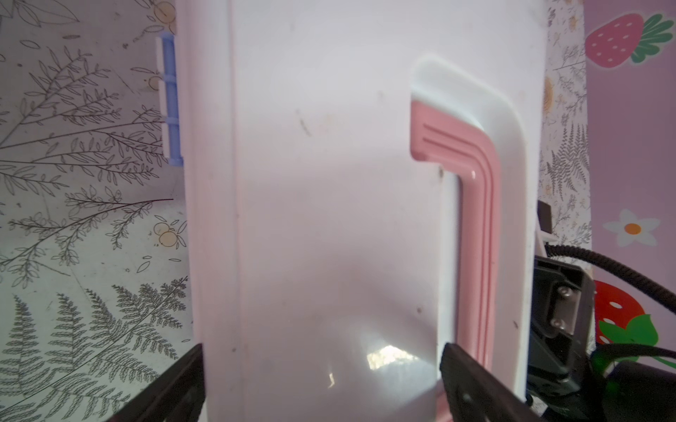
what's the forward distance to the pink handle located at x=447, y=141 from the fingertips along the gripper's axis
Give it in metres. Format: JSON
Answer:
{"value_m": 0.024}
Which vertical adjustment, up or down in the camera picture, aims the jaws straight at the pink handle located at x=447, y=141? Format: JSON
Answer:
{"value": "up"}
Quick one: lateral offset from the jaws to the pink handle located at x=447, y=141, in metres? Format: JSON Positive means right.
Answer:
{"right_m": 0.043}
